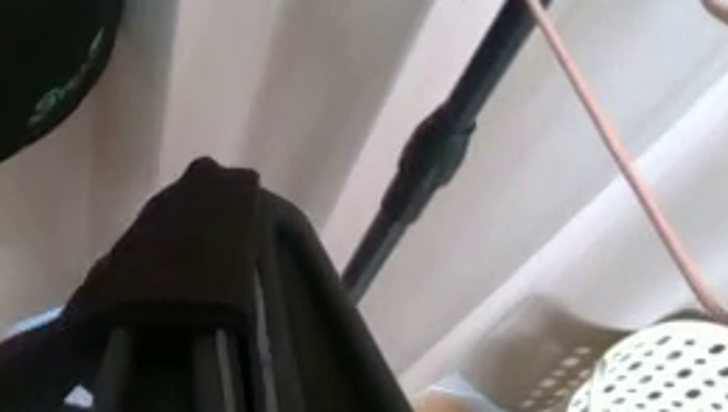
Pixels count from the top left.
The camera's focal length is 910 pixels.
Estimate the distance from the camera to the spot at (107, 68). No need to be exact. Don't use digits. Thirty-three inches
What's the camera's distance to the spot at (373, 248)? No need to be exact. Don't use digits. Twenty-five inches
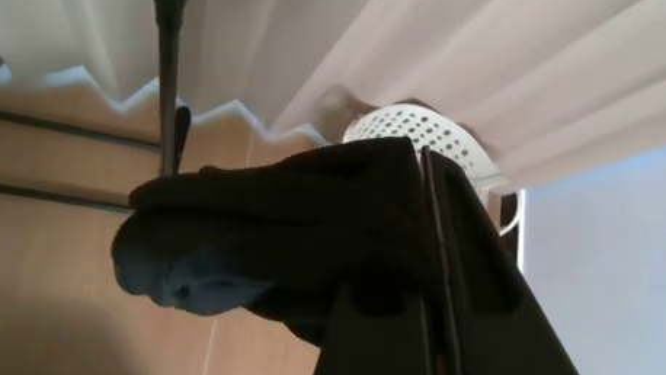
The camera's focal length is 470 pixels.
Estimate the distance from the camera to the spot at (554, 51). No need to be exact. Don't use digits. Thirty-one inches
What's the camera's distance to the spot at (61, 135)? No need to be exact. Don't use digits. Forty-seven inches
